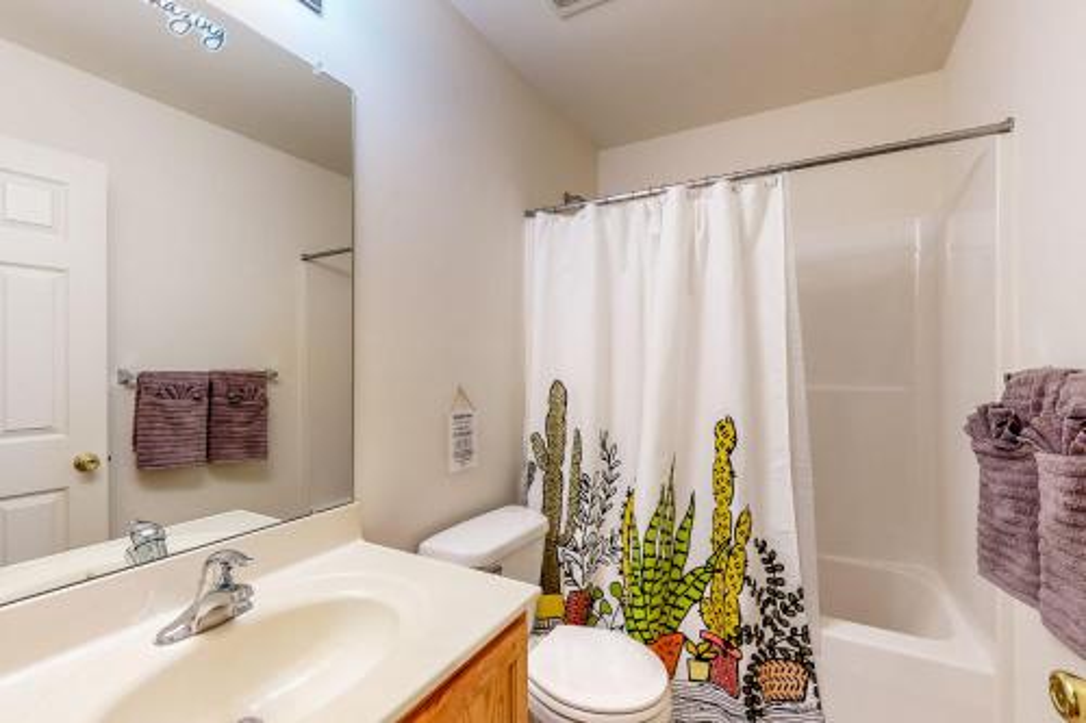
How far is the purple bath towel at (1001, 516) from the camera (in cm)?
86.4
